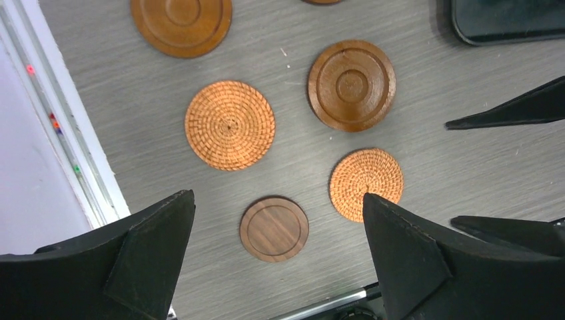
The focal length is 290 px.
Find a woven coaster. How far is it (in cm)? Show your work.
Location: (368, 173)
Edge pixels: (332, 201), (399, 165)
Size in the image = sqrt((399 - 332)**2 + (201 - 165)**2) = 76 px
Physical size ~ 9.9 cm
Depth = focal length * physical size / size in the image = 290 * 9.9 / 76 = 37.8 cm
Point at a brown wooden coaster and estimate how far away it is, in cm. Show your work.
Location: (273, 227)
Edge pixels: (250, 253), (298, 205)
Size in the image = sqrt((298 - 250)**2 + (253 - 205)**2) = 68 px
Physical size ~ 8.9 cm
Depth = focal length * physical size / size in the image = 290 * 8.9 / 68 = 38.0 cm
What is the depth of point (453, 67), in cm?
36.3
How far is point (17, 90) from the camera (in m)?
0.327
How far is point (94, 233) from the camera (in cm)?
9.0
